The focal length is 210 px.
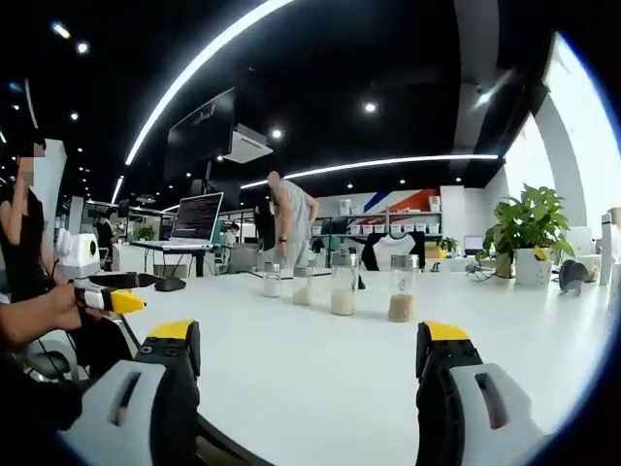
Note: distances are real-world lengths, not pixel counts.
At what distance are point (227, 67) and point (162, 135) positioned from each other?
2189mm

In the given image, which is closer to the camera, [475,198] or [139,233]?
[139,233]

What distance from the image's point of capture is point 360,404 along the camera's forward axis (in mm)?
122

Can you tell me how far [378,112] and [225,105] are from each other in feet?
9.176

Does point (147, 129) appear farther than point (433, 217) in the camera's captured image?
No

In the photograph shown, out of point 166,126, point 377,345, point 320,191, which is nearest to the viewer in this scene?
point 377,345

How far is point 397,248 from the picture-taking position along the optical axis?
1234mm

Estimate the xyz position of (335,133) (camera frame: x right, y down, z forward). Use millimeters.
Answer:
(495, -1827, 3445)

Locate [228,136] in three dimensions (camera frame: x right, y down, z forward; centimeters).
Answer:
(-31.9, -38.5, 71.1)

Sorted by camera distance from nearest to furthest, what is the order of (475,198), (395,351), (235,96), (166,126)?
(395,351)
(235,96)
(166,126)
(475,198)

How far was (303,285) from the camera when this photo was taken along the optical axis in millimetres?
443

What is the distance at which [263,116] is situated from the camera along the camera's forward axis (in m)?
2.979

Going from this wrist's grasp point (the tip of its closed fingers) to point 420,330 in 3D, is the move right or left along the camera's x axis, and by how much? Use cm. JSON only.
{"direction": "right", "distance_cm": 5.5}

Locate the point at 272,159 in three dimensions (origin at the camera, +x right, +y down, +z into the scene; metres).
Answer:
(-0.843, -1.699, 4.519)

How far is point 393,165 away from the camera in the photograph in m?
4.510

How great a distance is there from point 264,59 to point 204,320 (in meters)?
2.700

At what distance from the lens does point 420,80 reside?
178.2cm

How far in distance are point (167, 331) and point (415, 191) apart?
5637 mm

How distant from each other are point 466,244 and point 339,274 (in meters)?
3.131

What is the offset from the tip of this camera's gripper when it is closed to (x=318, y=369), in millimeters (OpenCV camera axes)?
(0, 91, 57)

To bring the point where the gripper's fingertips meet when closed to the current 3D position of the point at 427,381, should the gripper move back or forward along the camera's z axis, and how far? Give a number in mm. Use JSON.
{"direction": "back", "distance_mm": 71}

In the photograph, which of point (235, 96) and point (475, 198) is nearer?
point (235, 96)

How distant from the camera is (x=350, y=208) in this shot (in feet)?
18.328

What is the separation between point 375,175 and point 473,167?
2.721 meters

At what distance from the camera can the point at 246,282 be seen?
2.302 feet

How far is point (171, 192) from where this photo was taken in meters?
5.156

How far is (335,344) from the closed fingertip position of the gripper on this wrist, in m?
0.159
